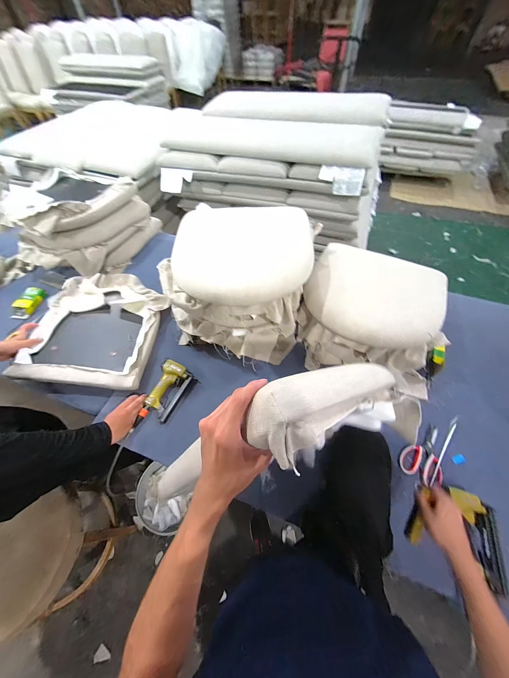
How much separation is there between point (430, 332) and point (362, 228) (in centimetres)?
155.2

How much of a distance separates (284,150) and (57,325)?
1.332m

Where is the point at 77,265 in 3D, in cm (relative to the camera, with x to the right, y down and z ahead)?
(-79.8, -33.1, 108.1)

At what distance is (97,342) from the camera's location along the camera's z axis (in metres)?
0.911

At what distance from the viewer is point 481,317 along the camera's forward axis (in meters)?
0.970

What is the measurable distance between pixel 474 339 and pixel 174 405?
1184 mm

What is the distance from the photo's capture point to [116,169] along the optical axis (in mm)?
1642

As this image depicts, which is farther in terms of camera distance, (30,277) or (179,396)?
(30,277)

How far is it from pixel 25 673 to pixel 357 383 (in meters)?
1.915

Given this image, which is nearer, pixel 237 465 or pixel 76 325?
pixel 237 465

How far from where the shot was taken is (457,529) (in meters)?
0.465

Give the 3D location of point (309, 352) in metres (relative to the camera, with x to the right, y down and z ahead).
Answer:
(0.205, 0.052, 0.900)

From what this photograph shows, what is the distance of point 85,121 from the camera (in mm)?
1699

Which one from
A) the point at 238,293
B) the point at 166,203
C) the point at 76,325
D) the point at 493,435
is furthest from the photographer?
the point at 166,203

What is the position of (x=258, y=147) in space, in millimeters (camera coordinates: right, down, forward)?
(19, -1036, 1298)

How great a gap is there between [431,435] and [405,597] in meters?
0.929

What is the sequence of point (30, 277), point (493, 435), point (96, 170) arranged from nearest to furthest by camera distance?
point (493, 435), point (30, 277), point (96, 170)

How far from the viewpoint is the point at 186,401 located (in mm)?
842

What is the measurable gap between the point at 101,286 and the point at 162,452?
0.732 m

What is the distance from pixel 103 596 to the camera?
3.764ft

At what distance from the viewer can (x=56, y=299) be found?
0.986 m

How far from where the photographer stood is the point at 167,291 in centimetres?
73.2

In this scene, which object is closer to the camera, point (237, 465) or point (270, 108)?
point (237, 465)
